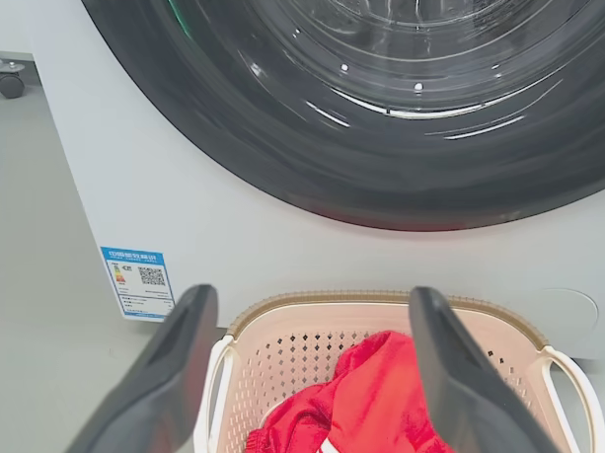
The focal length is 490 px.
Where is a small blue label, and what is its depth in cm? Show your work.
Position in the image: (139, 280)
Edges: (114, 288), (167, 273)
Size in pixels = √((167 - 114)² + (288 - 273)²) = 55 px
Real size ≈ 6.3 cm
Distance = focal length · real size / size in pixels = 490 · 6.3 / 55 = 56.1 cm
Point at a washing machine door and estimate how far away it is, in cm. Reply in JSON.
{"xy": [382, 170], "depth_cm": 39.6}
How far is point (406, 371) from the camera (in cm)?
40.4
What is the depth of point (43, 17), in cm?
37.9
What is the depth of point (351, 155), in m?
0.395
